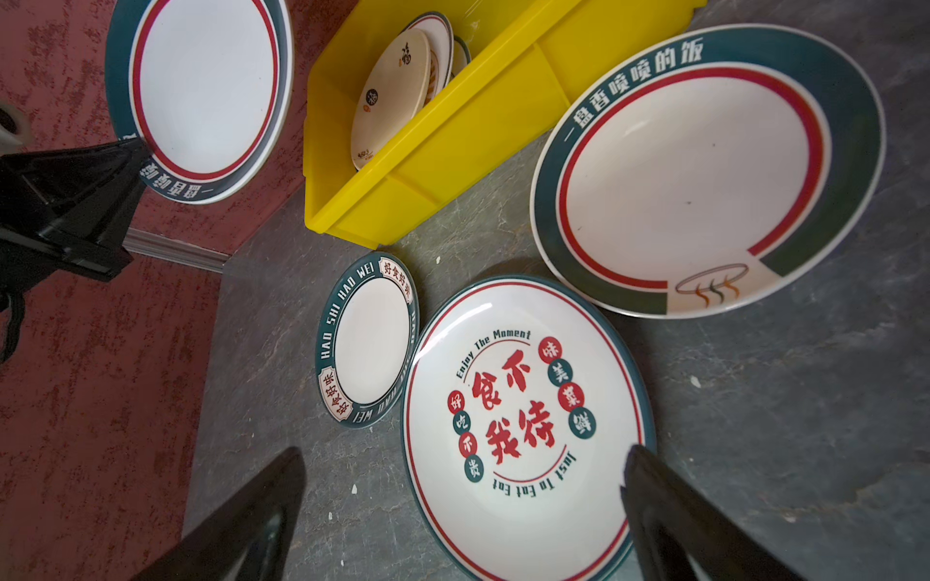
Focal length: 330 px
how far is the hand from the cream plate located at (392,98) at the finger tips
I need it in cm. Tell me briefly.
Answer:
38.9 centimetres away.
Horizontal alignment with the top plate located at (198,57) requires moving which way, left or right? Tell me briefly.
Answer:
Should be left.
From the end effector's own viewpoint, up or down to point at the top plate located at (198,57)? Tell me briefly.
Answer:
Up in the wrist-cam view.
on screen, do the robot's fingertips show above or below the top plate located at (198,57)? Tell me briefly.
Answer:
In the frame, the robot's fingertips are below the top plate located at (198,57).
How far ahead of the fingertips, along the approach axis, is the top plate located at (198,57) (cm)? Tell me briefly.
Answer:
Still 20.6 centimetres.
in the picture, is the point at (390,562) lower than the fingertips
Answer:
Yes.
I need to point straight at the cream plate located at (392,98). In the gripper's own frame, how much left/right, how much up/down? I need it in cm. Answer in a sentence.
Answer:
The gripper should go 8.1 centimetres left and 10.0 centimetres up.
